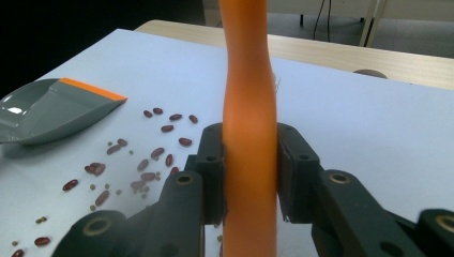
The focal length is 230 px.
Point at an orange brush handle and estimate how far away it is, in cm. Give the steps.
Location: (250, 125)
Edges: (222, 128), (276, 128)
Span in pixels = 276 − 222 = 54 px
Physical span ≈ 2.1 cm
Depth = focal length × physical span ÷ span in pixels = 230 × 2.1 ÷ 54 = 8.9 cm
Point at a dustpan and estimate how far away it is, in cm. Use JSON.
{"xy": [56, 106], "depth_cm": 37.7}
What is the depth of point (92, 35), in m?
0.844
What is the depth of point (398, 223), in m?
0.062
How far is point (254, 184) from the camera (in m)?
0.085
